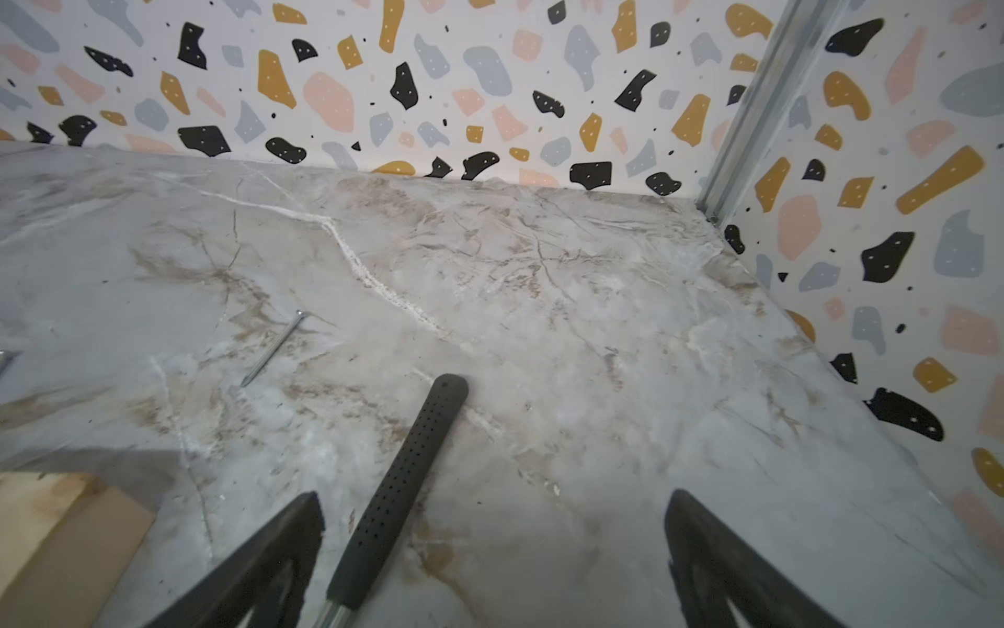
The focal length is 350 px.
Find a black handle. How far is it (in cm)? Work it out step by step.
Pixel: (388, 508)
Opposite edges: (381, 482), (415, 499)
Size in pixels = sqrt((415 - 381)^2 + (499 - 482)^2) = 38 px
Actual size: about 1.7 cm
Depth = focal length * actual size / size in pixels = 350 * 1.7 / 38 = 15.7 cm
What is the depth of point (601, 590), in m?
0.15
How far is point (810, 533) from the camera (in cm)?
17.7
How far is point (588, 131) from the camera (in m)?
0.44
